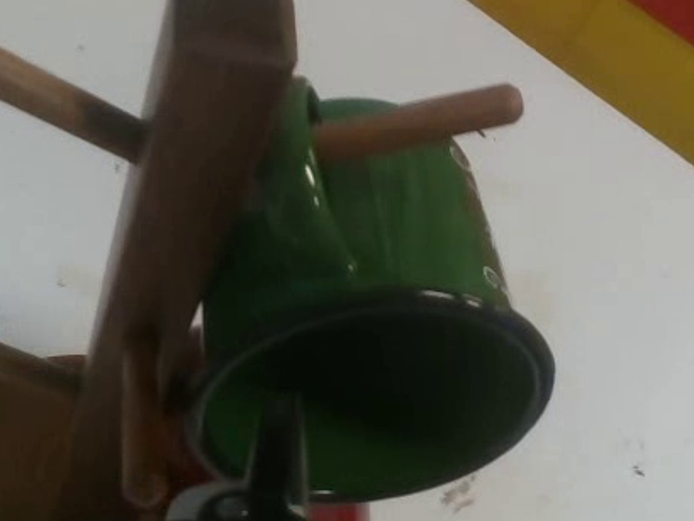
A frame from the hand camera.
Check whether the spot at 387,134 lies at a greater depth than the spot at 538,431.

no

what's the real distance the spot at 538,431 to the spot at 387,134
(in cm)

The distance is about 35.3cm.

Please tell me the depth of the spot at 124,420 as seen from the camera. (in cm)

Looks like 24.2cm.

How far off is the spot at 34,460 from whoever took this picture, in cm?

42.9cm from the camera.

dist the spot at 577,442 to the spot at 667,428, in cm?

I'd say 5.9cm.

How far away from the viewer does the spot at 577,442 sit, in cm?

The spot at 577,442 sits about 54.4cm away.

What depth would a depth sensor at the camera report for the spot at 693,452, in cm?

It's 56.3cm away.

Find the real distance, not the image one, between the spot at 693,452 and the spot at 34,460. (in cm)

That's roughly 34.5cm.

